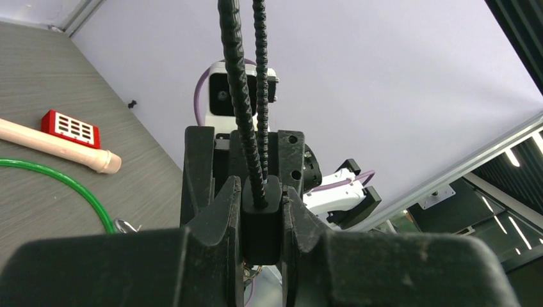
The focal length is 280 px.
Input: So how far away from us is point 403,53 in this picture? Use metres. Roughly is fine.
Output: Approximately 0.74 m.
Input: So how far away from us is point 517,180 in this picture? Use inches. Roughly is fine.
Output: It's about 160 in away.
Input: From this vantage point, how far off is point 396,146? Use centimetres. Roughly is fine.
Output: I'd estimate 81 cm.
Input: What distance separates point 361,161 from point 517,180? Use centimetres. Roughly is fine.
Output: Around 470 cm.
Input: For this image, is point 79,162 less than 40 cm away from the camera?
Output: Nope.
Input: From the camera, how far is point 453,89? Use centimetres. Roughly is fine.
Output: I'd estimate 75 cm.
